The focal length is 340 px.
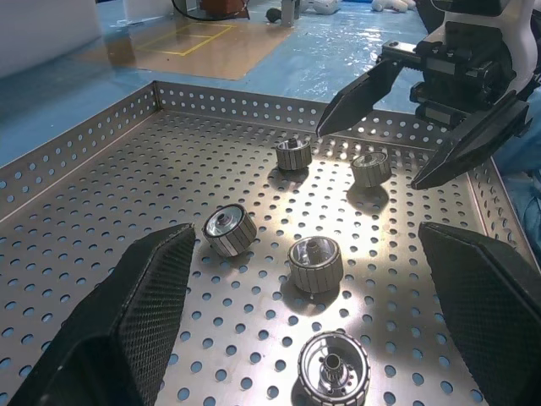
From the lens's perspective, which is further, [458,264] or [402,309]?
[402,309]

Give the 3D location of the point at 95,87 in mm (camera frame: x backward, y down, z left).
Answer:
(-542, -193, 290)

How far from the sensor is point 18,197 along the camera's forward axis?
28.9cm

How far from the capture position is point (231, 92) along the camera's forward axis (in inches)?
16.32

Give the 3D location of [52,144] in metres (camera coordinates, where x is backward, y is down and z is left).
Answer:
(-0.310, -0.057, 0.207)

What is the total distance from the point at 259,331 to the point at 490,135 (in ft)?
0.572

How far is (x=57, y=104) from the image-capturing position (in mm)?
486

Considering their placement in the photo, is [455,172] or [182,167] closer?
[455,172]

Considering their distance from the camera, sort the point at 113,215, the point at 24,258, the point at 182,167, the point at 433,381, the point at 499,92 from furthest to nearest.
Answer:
the point at 182,167 → the point at 113,215 → the point at 24,258 → the point at 499,92 → the point at 433,381

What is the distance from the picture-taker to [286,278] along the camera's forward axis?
23.5cm

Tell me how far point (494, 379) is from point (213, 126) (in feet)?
1.295

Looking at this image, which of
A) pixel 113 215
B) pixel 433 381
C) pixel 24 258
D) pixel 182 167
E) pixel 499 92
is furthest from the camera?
pixel 182 167

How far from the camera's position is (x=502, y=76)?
198 millimetres

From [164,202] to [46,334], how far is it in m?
0.135

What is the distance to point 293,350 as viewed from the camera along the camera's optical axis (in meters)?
0.194

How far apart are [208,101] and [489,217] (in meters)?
0.338

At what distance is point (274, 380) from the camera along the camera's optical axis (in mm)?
180

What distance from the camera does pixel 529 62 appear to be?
0.622 feet

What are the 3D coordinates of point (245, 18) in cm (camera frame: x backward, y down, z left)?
(-101.3, -57.4, 8.0)

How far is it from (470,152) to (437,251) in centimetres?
11.3

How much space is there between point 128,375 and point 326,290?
0.168 metres

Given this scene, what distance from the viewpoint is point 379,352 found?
19.2 centimetres

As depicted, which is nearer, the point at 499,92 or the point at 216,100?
the point at 499,92
